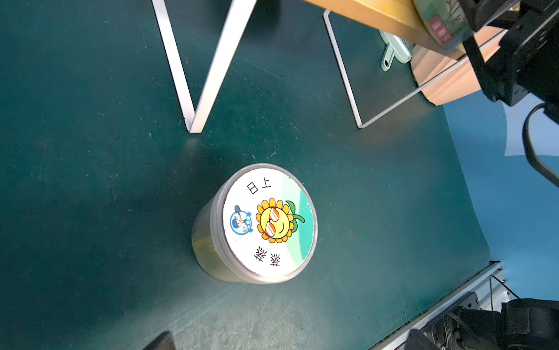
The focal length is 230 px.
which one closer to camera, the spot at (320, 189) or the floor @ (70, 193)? the floor @ (70, 193)
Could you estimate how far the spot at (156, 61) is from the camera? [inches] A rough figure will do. around 10 in
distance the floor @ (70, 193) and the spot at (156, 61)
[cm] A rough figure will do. around 14 cm
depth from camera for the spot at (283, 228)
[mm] around 164 mm
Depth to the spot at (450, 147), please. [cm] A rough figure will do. around 56 cm
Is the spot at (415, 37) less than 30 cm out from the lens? yes
